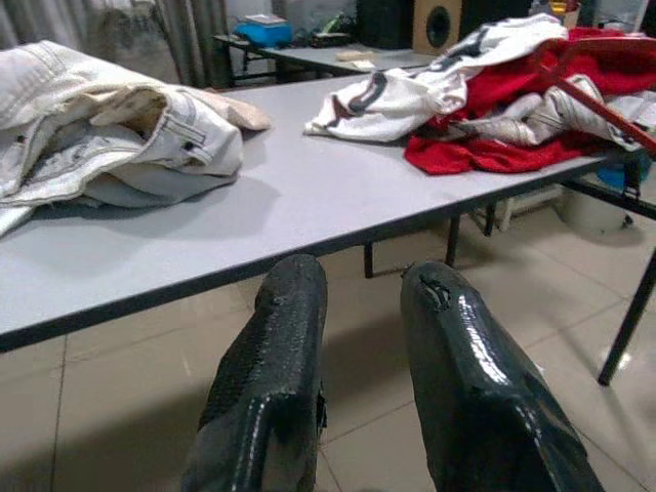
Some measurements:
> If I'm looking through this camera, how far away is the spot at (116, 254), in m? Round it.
0.36 m
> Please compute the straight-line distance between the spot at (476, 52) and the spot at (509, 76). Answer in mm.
76 mm
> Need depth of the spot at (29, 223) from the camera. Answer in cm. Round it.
41 cm
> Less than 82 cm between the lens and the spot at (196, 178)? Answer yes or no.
yes
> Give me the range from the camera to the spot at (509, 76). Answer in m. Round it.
0.55 m
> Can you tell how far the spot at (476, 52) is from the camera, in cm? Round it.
60 cm
